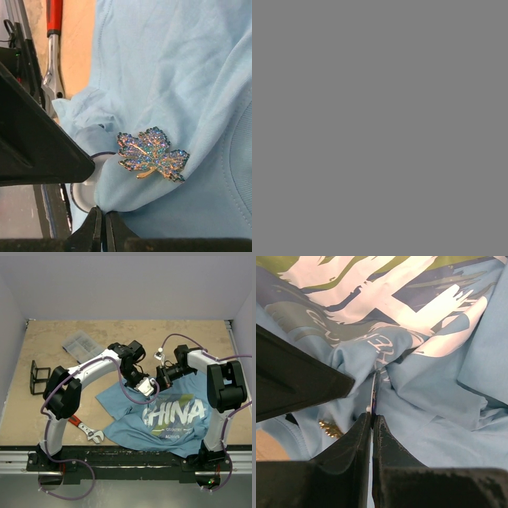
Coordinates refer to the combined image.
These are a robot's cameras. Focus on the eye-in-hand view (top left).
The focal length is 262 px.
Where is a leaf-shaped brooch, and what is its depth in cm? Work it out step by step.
Location: (152, 154)
Edge pixels: (119, 149), (188, 157)
Size in the image = sqrt((188 - 119)**2 + (157 - 149)**2) = 69 px
Real size ~ 3.9 cm
Distance = focal length * real size / size in the image = 262 * 3.9 / 69 = 14.8 cm
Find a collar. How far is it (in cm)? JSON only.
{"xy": [245, 156], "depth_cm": 14.1}
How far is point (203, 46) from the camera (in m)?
0.164
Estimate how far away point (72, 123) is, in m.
0.299
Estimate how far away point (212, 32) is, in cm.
15.9
